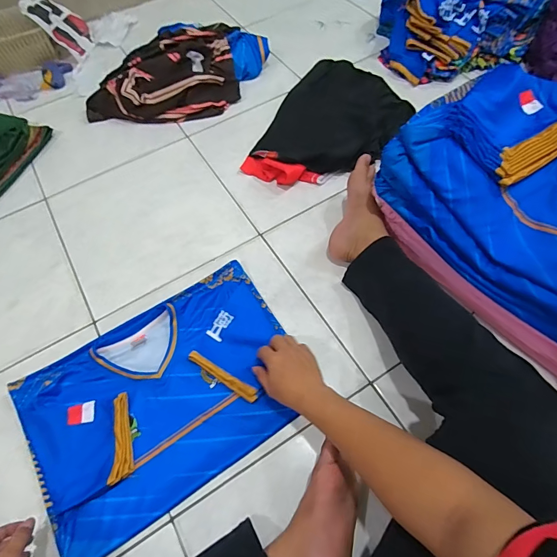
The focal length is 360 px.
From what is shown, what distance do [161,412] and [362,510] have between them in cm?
37.3

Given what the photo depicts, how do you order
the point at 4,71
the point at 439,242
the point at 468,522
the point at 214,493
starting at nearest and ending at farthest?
the point at 468,522 < the point at 214,493 < the point at 439,242 < the point at 4,71

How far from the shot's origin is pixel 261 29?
130.9cm

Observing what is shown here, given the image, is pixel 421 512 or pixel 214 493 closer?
pixel 421 512

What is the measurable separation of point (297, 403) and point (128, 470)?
31.0cm

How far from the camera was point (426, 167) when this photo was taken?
628 millimetres

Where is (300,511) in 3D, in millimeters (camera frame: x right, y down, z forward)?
(33, 343, 535)

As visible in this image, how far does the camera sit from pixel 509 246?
2.035 feet

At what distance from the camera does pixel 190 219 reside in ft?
2.873

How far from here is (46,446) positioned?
63.0cm

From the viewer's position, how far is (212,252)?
32.60 inches

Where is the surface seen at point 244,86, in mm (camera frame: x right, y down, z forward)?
(-105, -598, 1132)

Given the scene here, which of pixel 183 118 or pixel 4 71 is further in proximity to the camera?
pixel 4 71

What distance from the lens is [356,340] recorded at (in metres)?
0.704

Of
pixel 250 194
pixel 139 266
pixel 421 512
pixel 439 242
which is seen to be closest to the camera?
pixel 421 512

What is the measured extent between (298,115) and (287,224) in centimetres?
36.1

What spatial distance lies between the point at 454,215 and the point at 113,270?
70.1 cm

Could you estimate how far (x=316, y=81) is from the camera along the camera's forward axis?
1078 mm

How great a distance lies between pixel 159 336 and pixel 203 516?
321 mm

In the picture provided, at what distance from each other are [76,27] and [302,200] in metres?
1.128

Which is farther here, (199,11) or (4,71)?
(199,11)

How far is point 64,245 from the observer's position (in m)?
0.851

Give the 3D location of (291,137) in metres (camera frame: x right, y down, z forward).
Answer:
(0.033, -0.369, 0.953)
